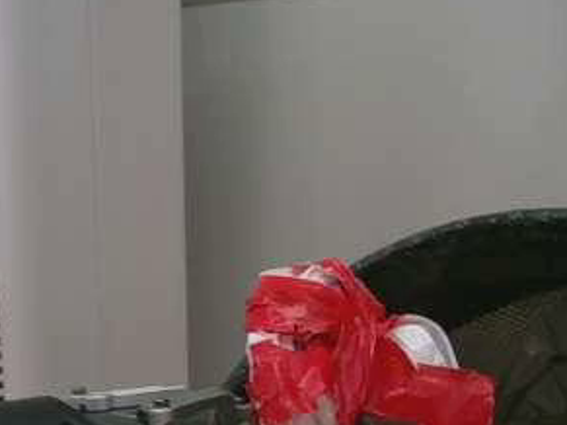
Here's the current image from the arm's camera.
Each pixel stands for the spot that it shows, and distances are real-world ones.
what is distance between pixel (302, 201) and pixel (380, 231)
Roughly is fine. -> 0.12 meters or so.
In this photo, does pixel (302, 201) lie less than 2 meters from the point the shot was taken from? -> yep
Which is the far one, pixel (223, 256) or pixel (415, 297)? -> Pixel (223, 256) is more distant.
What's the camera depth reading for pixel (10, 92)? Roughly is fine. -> Its depth is about 0.62 meters.
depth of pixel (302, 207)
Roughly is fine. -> Somewhere near 1.06 meters.
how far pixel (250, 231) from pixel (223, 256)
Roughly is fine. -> Looks like 0.06 meters.
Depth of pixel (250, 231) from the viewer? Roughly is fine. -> 1.10 meters or so.
